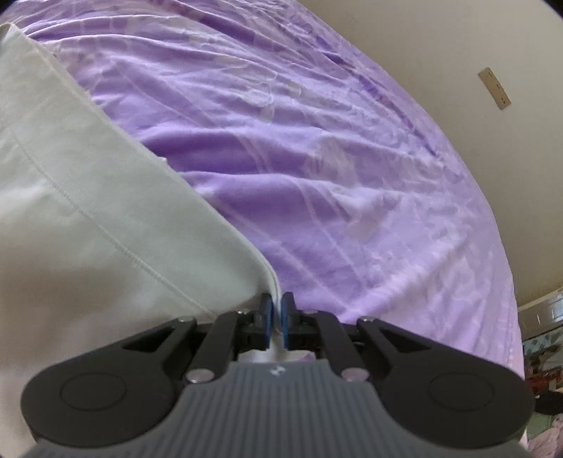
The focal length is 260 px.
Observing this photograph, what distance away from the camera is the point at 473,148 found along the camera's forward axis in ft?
3.81

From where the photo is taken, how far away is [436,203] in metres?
0.40

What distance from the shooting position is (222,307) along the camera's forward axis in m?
0.13

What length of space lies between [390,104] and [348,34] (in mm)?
968

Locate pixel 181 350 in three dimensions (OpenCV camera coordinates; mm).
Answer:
(-28, 33, 68)

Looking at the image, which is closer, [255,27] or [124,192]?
[124,192]

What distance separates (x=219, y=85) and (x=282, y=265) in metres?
0.19

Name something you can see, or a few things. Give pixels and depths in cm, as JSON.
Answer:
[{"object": "white garment", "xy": [88, 211], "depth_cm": 10.5}]

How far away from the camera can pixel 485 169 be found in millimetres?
1188

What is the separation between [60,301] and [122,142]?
0.299 feet

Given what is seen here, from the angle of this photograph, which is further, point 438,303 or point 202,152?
point 438,303

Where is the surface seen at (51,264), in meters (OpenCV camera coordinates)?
(-0.102, 0.013, 0.087)

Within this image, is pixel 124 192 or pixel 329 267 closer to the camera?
pixel 124 192

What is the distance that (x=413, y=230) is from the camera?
1.005 ft

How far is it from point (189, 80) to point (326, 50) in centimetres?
42.7

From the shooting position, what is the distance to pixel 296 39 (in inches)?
16.70

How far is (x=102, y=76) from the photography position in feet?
0.54

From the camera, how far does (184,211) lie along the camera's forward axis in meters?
0.13
